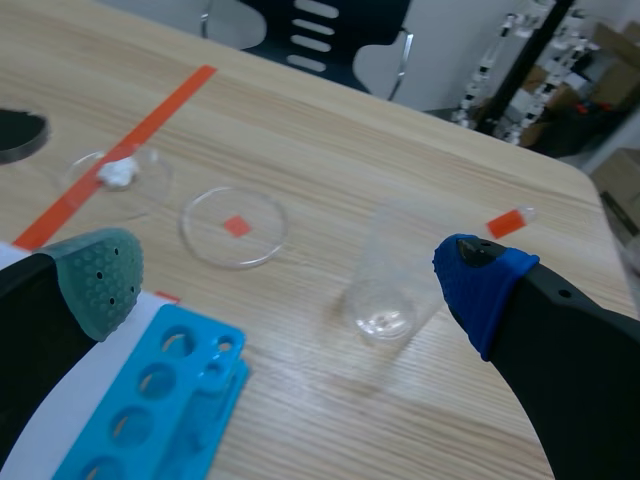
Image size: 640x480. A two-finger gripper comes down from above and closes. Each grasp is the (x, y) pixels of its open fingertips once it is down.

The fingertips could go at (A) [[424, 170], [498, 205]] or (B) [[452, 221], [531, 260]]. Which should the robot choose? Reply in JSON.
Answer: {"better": "B", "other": "misses"}

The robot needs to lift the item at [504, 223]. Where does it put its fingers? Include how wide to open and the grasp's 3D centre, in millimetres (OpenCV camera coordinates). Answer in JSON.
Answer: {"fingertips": [[467, 230], [516, 253]], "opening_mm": 32, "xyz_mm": [99, 3, 234]}

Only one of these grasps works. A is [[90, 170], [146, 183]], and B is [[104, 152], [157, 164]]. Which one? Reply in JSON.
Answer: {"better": "A", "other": "misses"}

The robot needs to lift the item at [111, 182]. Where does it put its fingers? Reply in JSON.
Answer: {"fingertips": [[84, 179], [152, 170]]}

